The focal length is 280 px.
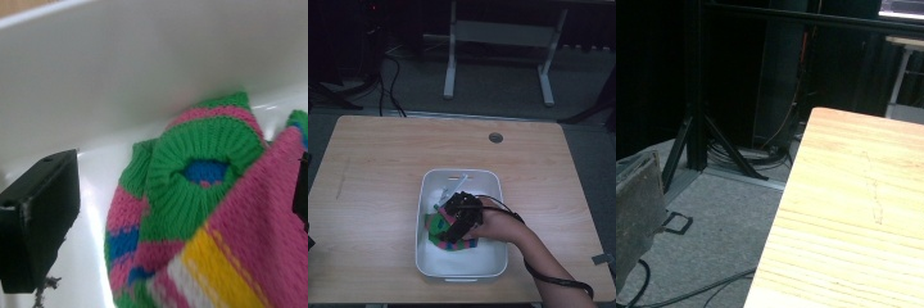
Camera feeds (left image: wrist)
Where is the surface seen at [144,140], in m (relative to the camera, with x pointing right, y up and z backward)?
(-0.006, 0.008, -0.171)

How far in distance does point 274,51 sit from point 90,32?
90 millimetres

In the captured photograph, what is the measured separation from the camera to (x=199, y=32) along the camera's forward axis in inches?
4.49

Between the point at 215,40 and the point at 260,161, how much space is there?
56 mm

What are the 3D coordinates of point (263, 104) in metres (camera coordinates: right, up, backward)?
(0.067, 0.030, -0.170)

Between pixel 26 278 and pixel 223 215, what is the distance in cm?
6.8

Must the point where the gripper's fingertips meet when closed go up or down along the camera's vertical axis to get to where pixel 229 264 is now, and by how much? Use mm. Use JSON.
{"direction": "down", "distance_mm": 34}

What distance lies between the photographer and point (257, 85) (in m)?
0.16

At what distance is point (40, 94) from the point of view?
124 millimetres

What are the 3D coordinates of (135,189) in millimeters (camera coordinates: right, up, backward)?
(-10, -19, -152)

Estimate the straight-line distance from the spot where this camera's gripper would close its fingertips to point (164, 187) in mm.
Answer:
25

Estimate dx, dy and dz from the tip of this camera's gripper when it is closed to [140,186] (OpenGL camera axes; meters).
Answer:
(-0.018, -0.011, -0.039)

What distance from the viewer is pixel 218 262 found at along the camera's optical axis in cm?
10.1

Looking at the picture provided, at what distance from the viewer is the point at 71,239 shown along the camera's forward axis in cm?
16.1

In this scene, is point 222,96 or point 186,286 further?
point 222,96

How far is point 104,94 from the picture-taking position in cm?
13.6

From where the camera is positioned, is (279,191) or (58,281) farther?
(58,281)

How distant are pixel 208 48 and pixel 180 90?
0.096 feet

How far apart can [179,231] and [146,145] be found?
0.178 feet

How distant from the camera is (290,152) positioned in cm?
12.3

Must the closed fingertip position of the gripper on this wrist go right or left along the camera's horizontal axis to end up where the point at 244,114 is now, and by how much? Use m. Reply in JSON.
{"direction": "right", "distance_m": 0.034}

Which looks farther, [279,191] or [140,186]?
[140,186]

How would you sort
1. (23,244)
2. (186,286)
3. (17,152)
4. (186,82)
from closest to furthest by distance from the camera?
(23,244), (186,286), (186,82), (17,152)

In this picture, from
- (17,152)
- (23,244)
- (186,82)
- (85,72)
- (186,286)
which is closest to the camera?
(23,244)

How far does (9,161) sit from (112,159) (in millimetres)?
61

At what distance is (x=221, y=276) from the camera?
0.328 feet

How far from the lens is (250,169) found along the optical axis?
0.379 ft
